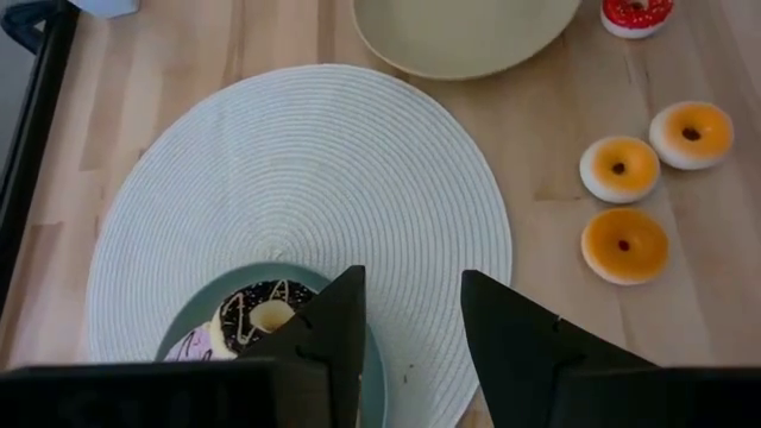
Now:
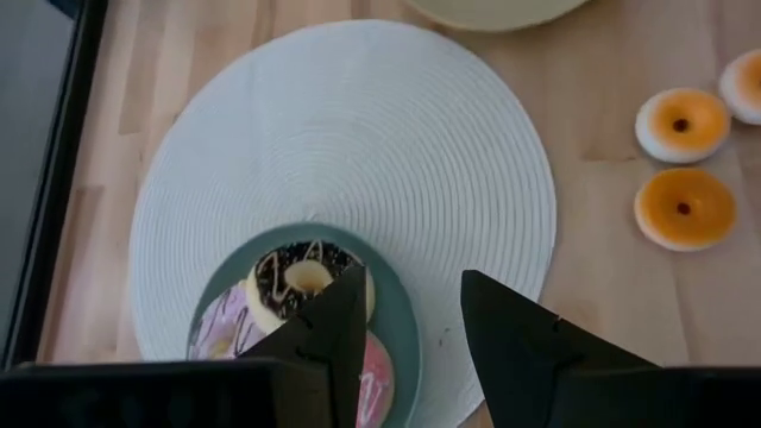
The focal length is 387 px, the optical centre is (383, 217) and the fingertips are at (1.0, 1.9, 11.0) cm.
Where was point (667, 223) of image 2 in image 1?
[610, 258]
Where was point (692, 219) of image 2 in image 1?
[631, 255]
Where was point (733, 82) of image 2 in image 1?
[660, 131]
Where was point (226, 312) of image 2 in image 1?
[189, 355]
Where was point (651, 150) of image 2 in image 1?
[594, 191]
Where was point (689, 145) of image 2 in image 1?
[626, 187]
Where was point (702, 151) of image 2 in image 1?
[637, 192]
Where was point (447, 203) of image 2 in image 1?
[410, 240]
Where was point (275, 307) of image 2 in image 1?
[239, 350]
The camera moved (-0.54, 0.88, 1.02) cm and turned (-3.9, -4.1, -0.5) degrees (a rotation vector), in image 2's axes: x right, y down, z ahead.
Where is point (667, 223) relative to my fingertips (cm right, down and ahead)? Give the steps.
Same point in image 1: (610, 258)
Lens distortion: small
With the camera's turn undone = (610, 258) rotated by (3.9, 4.1, 0.5) degrees = (647, 235)
Parallax in x = 647 - 667 = -20 px
Pixels from centre = 647 - 383 = 264 px
Depth = (focal length · move right - pixels from centre · move ahead) / parallax = (387 · (-0.54) - 264 · 1.02) / (-20) = (-208.98 - 269.28) / (-20) = -478.26 / (-20) = 23.9 cm
Right of the camera ≈ 17.8 cm
Down from the camera ≈ 0.4 cm
From the fingertips = (right, down, depth) - fingertips = (17.8, 0.4, 23.9) - (1.0, 1.9, 11.0) = (16.8, -1.5, 12.9) cm
Between the fingers? no
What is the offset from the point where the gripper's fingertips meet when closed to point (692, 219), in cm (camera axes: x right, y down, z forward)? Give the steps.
Same point in image 1: (631, 255)
Lens distortion: small
With the camera's turn undone = (631, 255) rotated by (3.9, 4.1, 0.5) degrees = (670, 232)
Parallax in x = 670 - 692 = -22 px
Pixels from centre = 670 - 383 = 287 px
Depth = (focal length · move right - pixels from centre · move ahead) / parallax = (387 · (-0.54) - 287 · 1.02) / (-22) = (-208.98 - 292.74) / (-22) = -501.72 / (-22) = 22.8 cm
Right of the camera ≈ 18.5 cm
Down from the camera ≈ 0.1 cm
From the fingertips = (right, down, depth) - fingertips = (18.5, 0.1, 22.8) - (1.0, 1.9, 11.0) = (17.5, -1.8, 11.8) cm
Between the fingers? no
